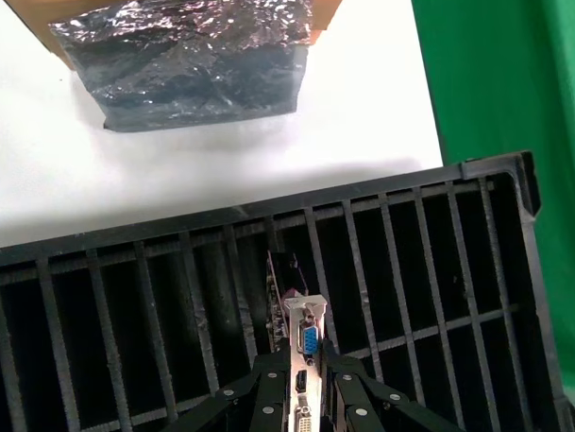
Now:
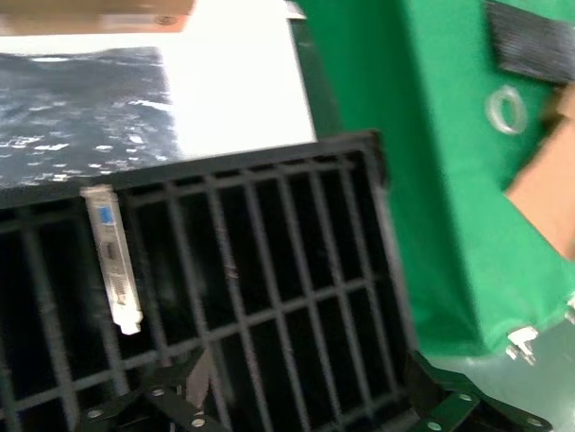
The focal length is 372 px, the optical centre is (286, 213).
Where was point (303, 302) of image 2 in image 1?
[435, 330]
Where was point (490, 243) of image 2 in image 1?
out of view
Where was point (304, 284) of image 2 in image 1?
[437, 311]
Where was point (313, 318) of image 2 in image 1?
[445, 346]
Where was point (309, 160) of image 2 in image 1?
[450, 182]
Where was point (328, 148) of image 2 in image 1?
[472, 171]
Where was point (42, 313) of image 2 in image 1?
[199, 327]
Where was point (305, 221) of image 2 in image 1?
[439, 245]
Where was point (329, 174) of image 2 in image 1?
[468, 196]
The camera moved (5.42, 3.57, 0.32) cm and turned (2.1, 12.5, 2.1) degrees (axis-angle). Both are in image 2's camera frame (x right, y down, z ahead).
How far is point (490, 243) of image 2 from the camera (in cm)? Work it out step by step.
Same point in image 1: out of view, so can't triangulate
Depth by eye ≈ 73.5 cm
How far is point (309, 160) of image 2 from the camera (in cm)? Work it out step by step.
Same point in image 1: (450, 182)
Lens distortion: small
With the camera's turn undone = (450, 182) rotated by (-2.1, -12.5, -2.1) degrees = (359, 193)
Shift in x = 359 - 309 = 50 px
Pixels from centre = 359 - 286 = 73 px
Depth = (focal length · move right - pixels from centre · move ahead) / shift = (372 · 5.42 - 73 · 0.32) / 50 = (2016.24 - 23.36) / 50 = 1992.88 / 50 = 39.9 cm
